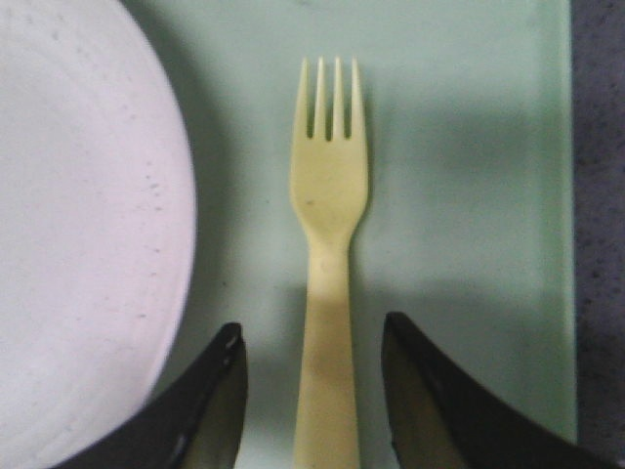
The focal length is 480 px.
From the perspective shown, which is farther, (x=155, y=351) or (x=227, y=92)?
(x=227, y=92)

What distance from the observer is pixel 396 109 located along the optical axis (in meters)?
0.16

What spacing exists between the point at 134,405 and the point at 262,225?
64mm

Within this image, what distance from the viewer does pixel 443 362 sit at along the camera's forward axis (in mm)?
90

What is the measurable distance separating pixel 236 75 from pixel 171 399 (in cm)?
11.6

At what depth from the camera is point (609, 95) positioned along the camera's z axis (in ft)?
0.53

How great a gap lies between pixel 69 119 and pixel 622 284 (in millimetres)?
186

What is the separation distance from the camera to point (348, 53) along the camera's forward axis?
0.16m

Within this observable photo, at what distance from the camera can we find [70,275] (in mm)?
157

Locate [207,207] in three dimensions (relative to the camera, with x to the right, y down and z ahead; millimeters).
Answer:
(-34, -5, 159)

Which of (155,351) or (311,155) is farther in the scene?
(311,155)

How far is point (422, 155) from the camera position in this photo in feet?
0.52

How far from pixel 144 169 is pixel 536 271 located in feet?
0.42

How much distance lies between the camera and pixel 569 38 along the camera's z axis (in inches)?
6.40

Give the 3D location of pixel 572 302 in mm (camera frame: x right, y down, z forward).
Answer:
(77, 23, 141)

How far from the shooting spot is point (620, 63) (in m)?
0.16

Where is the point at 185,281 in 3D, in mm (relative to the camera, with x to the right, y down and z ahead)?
(-33, 16, 129)

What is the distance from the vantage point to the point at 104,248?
0.515ft

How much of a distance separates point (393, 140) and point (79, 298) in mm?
114

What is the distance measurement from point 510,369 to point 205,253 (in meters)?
0.10
